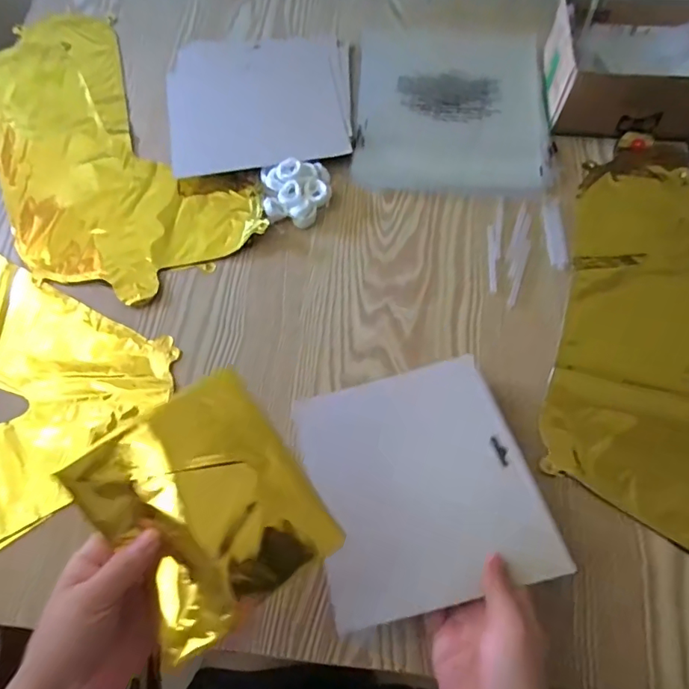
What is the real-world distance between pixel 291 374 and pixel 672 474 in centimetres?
33.7

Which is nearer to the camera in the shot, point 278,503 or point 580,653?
point 278,503

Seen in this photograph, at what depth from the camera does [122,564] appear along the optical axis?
0.27 m

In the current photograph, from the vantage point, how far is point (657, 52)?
59.1cm

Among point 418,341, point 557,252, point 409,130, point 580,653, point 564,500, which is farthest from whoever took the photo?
point 409,130

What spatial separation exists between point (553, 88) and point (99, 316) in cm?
55.4

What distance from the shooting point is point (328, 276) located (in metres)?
0.50

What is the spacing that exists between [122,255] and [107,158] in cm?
14.2

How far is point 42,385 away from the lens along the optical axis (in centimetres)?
43.8

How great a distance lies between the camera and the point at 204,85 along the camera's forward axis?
1.929ft

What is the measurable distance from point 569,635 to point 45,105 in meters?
0.77

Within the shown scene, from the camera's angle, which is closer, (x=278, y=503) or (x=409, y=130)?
(x=278, y=503)

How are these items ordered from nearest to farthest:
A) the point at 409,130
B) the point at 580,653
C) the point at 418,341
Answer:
1. the point at 580,653
2. the point at 418,341
3. the point at 409,130

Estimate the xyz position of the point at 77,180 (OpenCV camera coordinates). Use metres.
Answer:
(-0.296, -0.178, 0.552)

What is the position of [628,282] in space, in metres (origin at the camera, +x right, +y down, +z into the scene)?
(0.266, -0.056, 0.483)

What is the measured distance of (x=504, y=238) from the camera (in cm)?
52.4

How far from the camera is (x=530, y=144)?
1.888 feet

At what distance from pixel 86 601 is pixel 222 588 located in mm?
76

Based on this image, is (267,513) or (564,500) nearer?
(267,513)

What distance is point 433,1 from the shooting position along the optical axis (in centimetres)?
72.7

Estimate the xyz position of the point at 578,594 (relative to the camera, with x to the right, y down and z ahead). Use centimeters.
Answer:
(17.7, 19.1, 36.1)

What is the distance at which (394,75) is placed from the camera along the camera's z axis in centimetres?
62.9

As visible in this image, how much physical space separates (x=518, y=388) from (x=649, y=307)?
14.4cm
